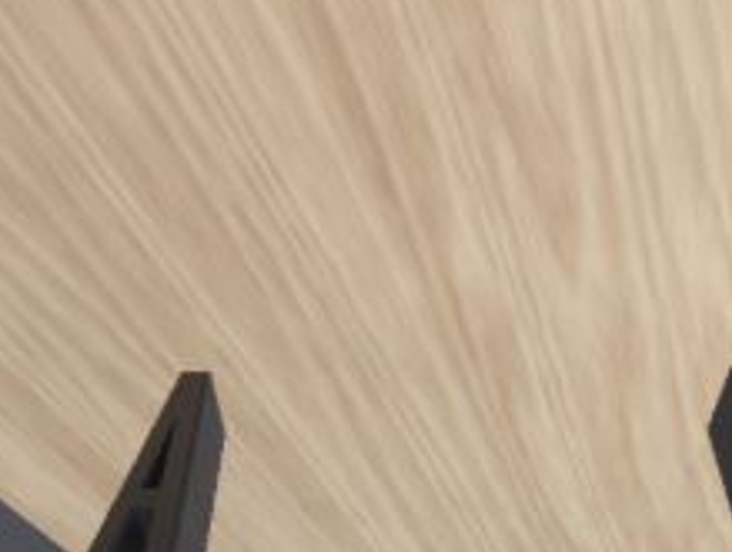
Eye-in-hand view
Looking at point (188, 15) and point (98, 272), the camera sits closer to point (188, 15).
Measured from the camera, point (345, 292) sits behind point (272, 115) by 0.056 meters.
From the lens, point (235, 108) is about 0.256 meters away.
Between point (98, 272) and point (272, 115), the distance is 0.093 meters.
